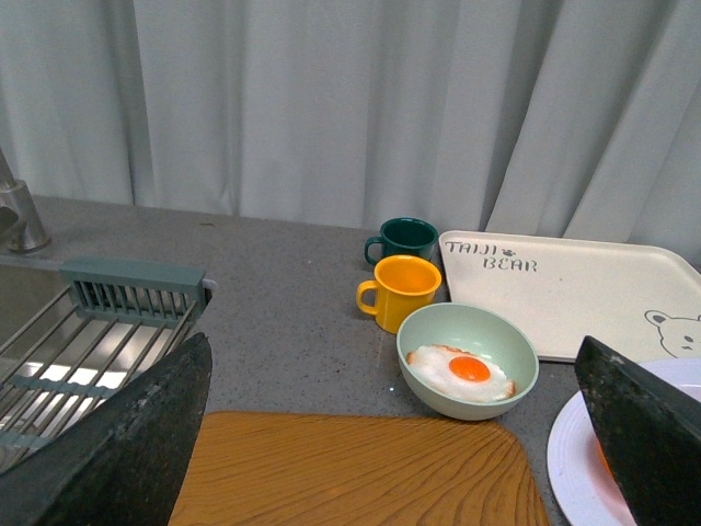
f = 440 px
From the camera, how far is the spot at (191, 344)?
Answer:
9.1 centimeters.
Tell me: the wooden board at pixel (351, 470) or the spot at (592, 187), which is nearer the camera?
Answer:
The wooden board at pixel (351, 470).
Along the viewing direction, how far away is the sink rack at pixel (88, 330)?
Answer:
58.7 centimeters.
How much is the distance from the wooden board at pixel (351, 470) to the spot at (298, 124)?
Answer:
47.7 centimeters.
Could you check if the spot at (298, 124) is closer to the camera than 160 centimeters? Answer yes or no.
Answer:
Yes.
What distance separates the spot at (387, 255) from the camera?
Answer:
56.9 centimeters.
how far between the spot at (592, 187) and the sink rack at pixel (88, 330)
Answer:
73.9 centimeters.
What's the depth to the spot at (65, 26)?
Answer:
59.2 centimeters.
